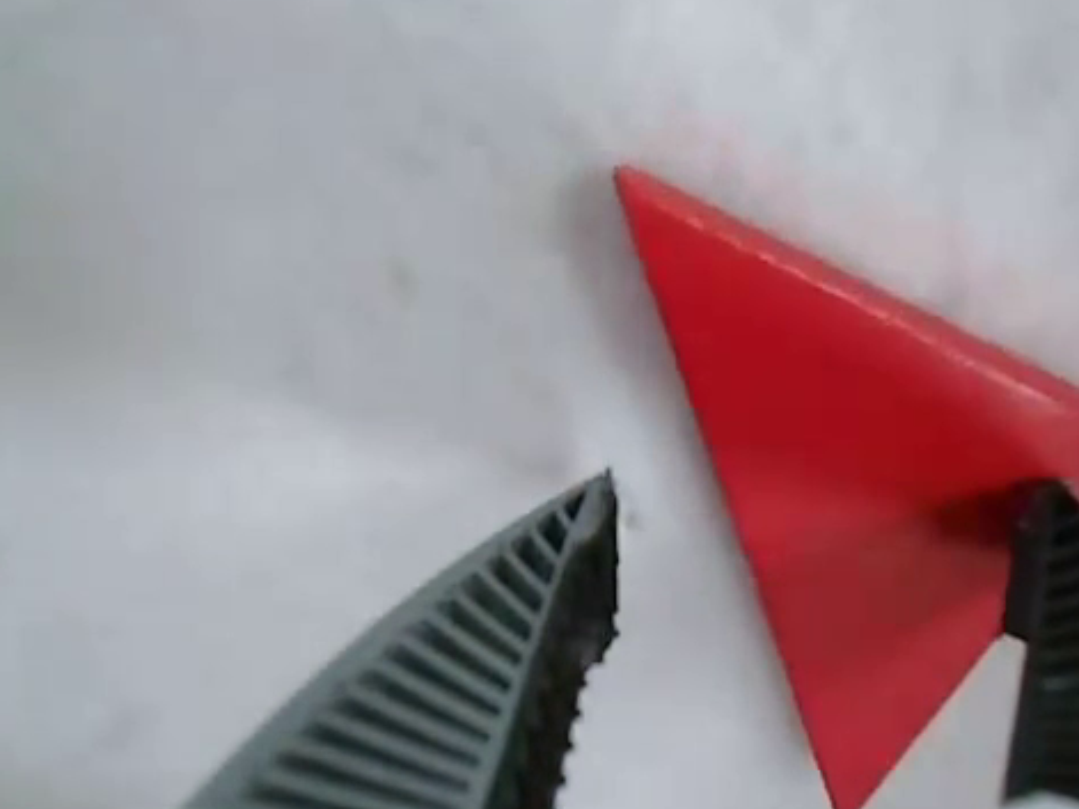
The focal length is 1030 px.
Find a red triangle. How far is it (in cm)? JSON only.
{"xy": [862, 422], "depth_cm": 11.6}
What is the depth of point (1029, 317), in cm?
12.0
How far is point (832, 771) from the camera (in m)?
0.141
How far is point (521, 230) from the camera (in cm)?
11.5
